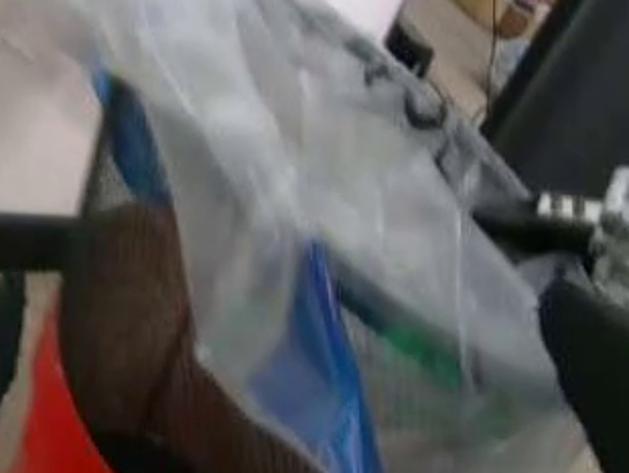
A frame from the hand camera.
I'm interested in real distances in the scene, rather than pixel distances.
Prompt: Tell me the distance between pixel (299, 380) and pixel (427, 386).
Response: roughly 37mm

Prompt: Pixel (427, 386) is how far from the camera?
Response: roughly 175mm

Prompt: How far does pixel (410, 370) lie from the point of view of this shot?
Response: roughly 175mm

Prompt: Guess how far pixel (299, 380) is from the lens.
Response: roughly 158mm

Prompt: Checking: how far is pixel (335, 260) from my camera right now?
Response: roughly 165mm

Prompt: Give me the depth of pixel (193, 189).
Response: roughly 170mm

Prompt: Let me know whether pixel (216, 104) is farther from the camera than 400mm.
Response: nope

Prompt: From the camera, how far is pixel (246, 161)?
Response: roughly 168mm

